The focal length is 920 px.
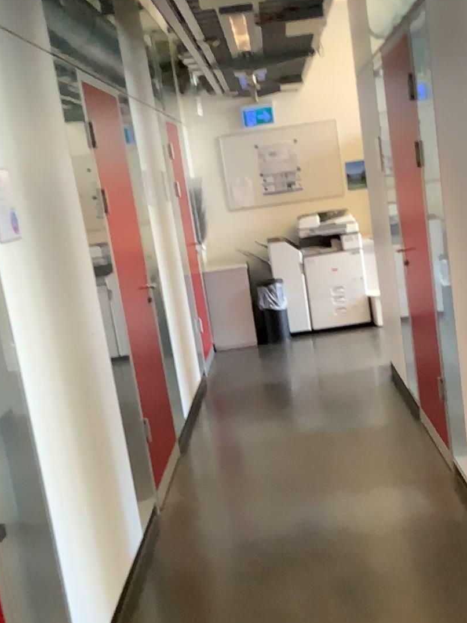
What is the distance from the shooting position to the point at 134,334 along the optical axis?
15.2ft

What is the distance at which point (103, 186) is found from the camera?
4494 millimetres

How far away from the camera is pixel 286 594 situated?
3.47 metres

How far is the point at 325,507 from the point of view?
429 cm

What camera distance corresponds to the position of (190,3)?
402cm

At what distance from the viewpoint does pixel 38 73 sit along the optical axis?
3433mm

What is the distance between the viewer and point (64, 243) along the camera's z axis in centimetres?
346

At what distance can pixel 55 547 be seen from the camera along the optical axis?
9.37ft
